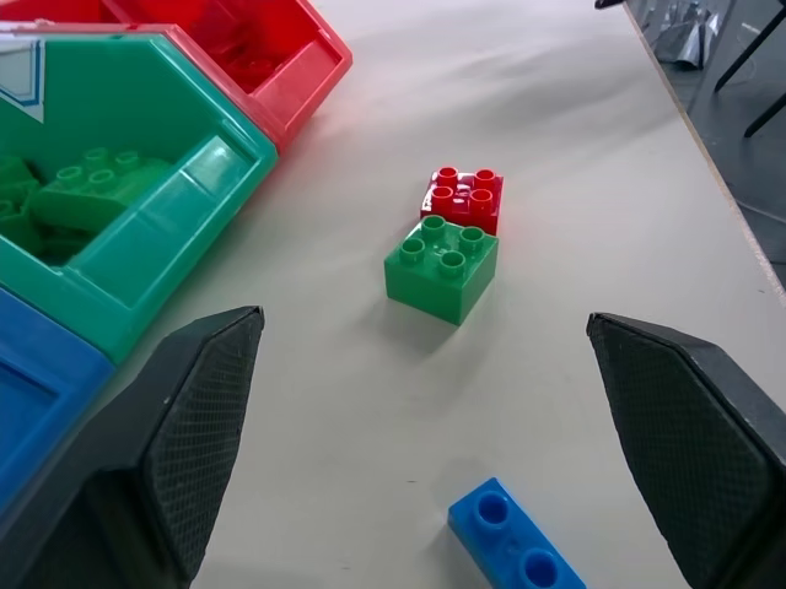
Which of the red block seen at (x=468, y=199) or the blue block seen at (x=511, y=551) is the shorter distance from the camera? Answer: The blue block
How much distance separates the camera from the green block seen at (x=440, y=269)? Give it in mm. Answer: Roughly 172 mm
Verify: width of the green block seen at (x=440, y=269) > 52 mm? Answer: No
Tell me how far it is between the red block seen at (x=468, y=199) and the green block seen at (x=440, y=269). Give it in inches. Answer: Roughly 1.8 in
